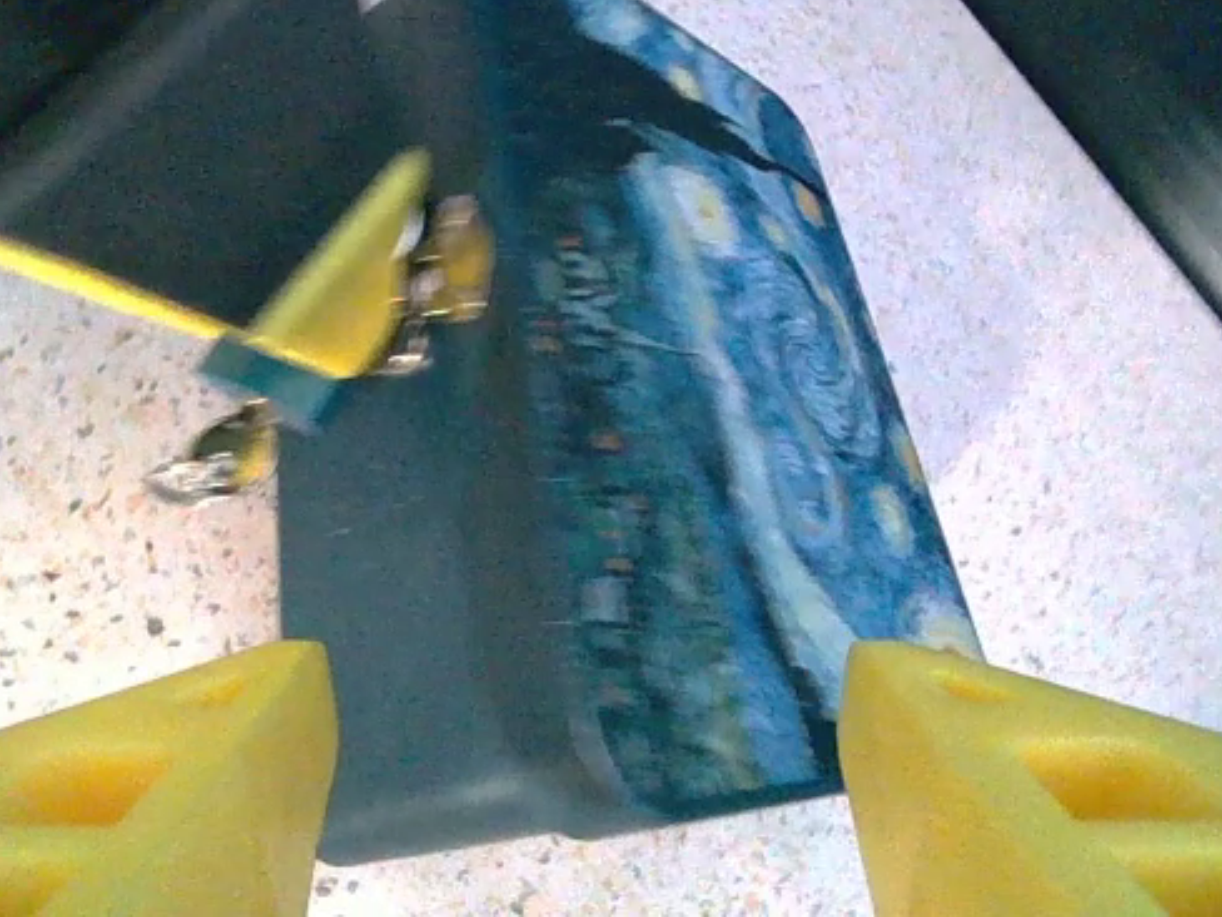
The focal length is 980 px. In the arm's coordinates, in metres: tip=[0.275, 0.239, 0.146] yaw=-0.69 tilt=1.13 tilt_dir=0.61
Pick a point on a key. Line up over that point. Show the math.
Key: pixel (214, 459)
Going straight down, the gripper lands at: (365, 787)
Gap right in the image ≈ -0.030 m
Gap up in the image ≈ 0.045 m
Image right, in the arm's axes = (cos(yaw), sin(yaw)) = (cos(-0.69), sin(-0.69)) = (0.771, -0.637)
Image up, in the arm's axes = (-sin(yaw), cos(yaw)) = (0.637, 0.771)
Move = gap right × image right + gap up × image up = -0.030 × (0.771, -0.637) + 0.045 × (0.637, 0.771) = (0.006, 0.054) m
Goal = tip + move = (0.275, 0.239) + (0.006, 0.054) = (0.281, 0.293) m
Distance to move = √(0.006² + 0.054²) = 0.054 m
Lined up before moving (within 0.02 m)? 0.054 ≥ 0.02, so no
